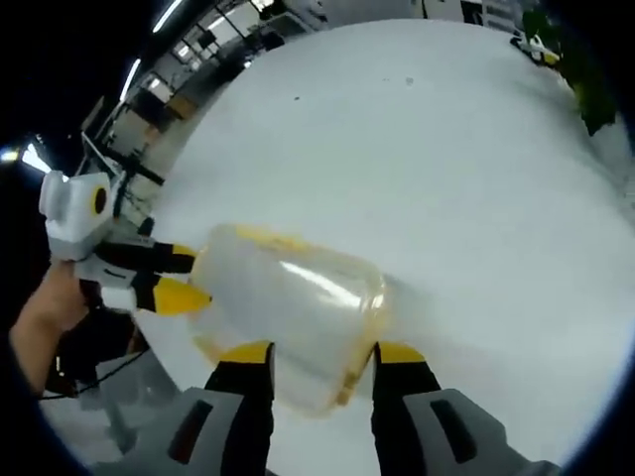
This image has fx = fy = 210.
how far away is pixel <418, 197> from the camera in this shot
I need it in metres. No need to be exact.
Answer:
0.19
Depth order question: does pixel <342, 69> come after pixel <326, 140> going away from the camera?
Answer:
Yes
pixel <176, 336> vs pixel <369, 266>, which is further away
Answer:
pixel <176, 336>
What's the spatial distance between pixel <418, 197> and pixel <442, 133> in metres? No need to be exact.
Answer:
0.10
